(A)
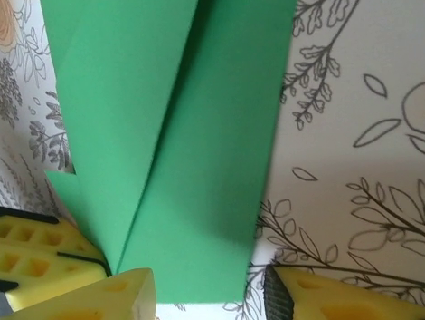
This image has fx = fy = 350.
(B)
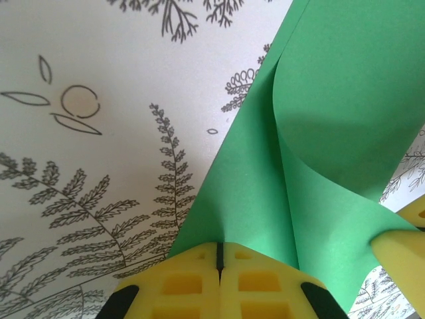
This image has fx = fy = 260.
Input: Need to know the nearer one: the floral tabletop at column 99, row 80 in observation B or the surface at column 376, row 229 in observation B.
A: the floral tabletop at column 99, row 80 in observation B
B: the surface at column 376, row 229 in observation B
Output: A
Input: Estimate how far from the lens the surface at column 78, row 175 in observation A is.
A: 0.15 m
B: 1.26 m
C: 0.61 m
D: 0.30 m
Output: A
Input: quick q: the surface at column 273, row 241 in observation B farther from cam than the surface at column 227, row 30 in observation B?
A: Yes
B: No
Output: A
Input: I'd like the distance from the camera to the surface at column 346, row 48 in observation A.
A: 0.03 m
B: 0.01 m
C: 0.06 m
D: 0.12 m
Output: C
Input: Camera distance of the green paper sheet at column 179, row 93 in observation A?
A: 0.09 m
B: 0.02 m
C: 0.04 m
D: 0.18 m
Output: A
